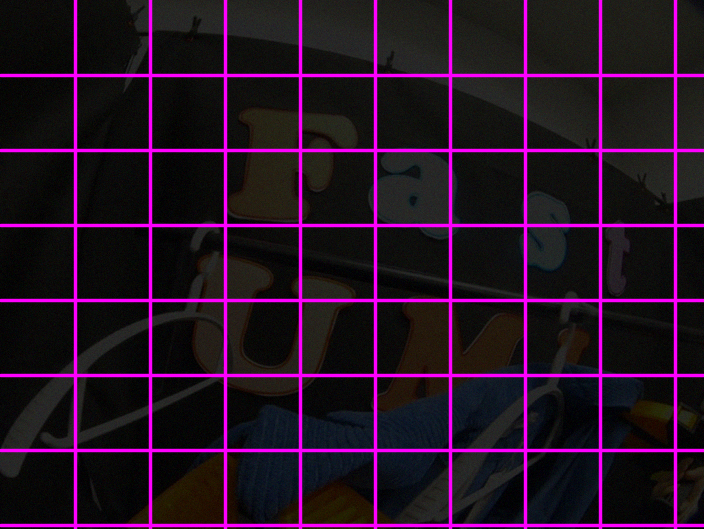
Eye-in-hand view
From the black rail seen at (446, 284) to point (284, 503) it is 0.240 m.
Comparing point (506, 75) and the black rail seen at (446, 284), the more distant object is point (506, 75).
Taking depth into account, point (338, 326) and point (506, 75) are 1.602 m apart.
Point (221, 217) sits 0.749 m from the camera.
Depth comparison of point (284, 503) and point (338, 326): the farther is point (338, 326).
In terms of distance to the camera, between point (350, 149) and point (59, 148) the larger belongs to point (350, 149).
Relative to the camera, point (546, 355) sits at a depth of 0.869 m.
